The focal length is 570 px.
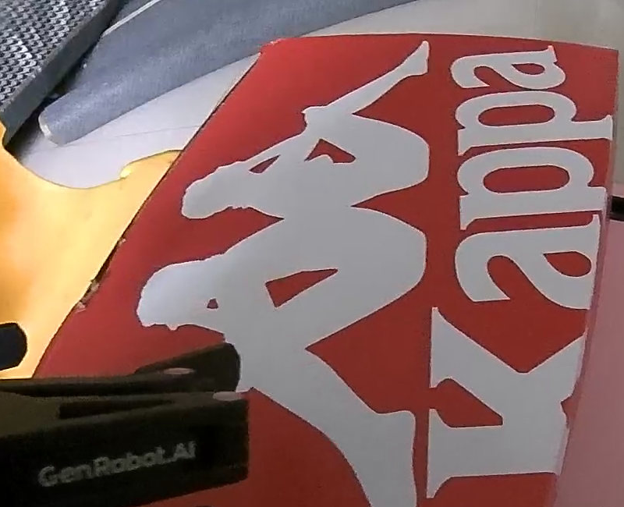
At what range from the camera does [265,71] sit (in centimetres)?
37.8

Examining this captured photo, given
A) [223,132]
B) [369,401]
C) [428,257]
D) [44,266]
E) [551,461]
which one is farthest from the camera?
[44,266]

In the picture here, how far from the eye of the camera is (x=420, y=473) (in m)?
0.173

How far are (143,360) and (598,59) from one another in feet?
0.933

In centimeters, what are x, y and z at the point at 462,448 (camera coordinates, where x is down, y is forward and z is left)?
(6.2, 17.3, -4.8)

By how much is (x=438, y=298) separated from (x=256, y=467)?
0.302ft

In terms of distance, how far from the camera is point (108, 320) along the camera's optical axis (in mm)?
269

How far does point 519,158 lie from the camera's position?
253mm

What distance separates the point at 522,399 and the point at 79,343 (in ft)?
0.668

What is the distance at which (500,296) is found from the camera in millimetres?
207

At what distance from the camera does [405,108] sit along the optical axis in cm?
30.4

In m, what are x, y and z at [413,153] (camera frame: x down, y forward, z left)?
(-0.049, 0.276, -0.048)

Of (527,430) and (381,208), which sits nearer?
(527,430)

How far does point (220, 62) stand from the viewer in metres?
1.174

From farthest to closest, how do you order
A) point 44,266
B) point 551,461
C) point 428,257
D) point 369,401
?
1. point 44,266
2. point 428,257
3. point 369,401
4. point 551,461

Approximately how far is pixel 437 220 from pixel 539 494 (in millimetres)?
124

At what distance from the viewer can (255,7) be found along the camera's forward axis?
1.166 metres

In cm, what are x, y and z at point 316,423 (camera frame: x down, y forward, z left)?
(5.9, 19.8, -0.1)

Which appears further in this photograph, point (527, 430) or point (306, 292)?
point (306, 292)

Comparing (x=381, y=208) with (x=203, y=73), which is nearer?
(x=381, y=208)

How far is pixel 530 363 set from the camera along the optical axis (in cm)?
18.5

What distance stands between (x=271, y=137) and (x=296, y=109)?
0.026m

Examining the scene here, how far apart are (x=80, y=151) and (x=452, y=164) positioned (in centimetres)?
106.7
